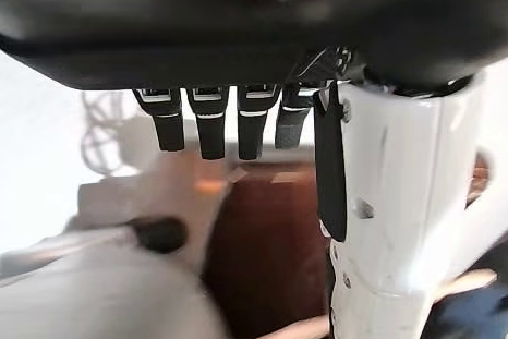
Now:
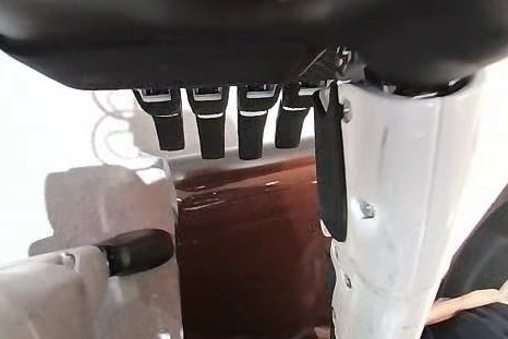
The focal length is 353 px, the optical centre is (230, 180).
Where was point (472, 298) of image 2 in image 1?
[463, 282]
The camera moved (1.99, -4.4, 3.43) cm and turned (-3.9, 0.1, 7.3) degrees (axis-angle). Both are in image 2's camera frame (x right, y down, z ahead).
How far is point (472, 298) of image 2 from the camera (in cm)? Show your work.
Match in image 1: (463, 282)
Lens distortion: small
Corrected for the turn = (463, 282) rotated by (3.9, -0.1, -7.3) degrees = (468, 227)
Disparity in y = 227 - 298 = -71 px
Pixels from centre = 227 - 180 = 47 px
Depth = (focal length * move down - pixels from centre * move ahead) / disparity = (353 * (-4.4) - 47 * 3.43) / (-71) = (-1553.2 - 161.21) / (-71) = -1714.41 / (-71) = 24.1 cm
